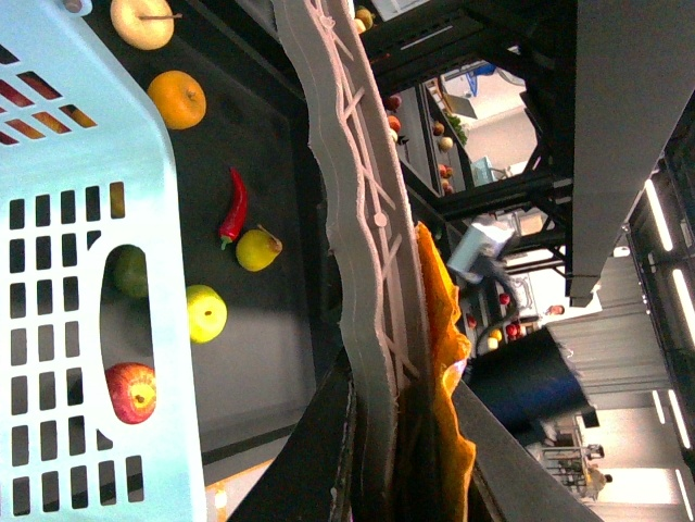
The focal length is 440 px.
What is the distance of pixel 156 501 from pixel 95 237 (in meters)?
0.175

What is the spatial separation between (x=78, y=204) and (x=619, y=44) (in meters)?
0.423

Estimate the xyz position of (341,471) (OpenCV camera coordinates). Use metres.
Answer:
(-0.001, 0.030, 0.063)

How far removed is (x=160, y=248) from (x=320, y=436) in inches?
9.06

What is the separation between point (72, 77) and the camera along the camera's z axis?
0.722 feet

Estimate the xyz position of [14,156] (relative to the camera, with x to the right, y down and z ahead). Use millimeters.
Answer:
(-203, -66, 261)

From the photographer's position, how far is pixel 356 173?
0.081 metres

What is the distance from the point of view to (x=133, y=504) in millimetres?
241

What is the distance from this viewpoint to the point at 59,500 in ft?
0.829

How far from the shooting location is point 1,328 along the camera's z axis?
25.8 cm

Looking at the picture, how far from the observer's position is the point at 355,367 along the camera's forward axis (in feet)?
0.250

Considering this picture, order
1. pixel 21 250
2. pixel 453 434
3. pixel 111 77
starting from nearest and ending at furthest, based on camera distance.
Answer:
1. pixel 453 434
2. pixel 111 77
3. pixel 21 250

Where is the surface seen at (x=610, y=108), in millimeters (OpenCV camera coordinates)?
(269, -160, 438)

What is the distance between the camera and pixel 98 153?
0.271m

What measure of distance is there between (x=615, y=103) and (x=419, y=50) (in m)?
0.627

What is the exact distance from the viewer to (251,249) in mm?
725

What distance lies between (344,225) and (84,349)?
0.901 ft

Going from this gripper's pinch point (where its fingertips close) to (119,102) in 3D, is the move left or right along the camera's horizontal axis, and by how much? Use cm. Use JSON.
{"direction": "left", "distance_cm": 13.8}

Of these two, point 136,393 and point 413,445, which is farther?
point 136,393

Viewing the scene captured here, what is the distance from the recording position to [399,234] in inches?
3.36

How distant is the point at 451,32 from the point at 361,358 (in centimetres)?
98.3

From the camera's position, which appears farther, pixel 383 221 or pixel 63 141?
pixel 63 141

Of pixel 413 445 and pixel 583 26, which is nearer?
pixel 413 445

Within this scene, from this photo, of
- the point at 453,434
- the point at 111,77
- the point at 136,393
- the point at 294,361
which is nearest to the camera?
the point at 453,434

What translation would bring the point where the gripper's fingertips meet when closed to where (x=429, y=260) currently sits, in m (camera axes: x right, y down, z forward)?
(0.007, -0.022, -0.016)

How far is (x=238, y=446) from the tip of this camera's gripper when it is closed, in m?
0.617

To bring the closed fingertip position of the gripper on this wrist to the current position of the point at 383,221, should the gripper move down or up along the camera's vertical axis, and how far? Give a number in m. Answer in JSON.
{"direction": "up", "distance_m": 0.030}
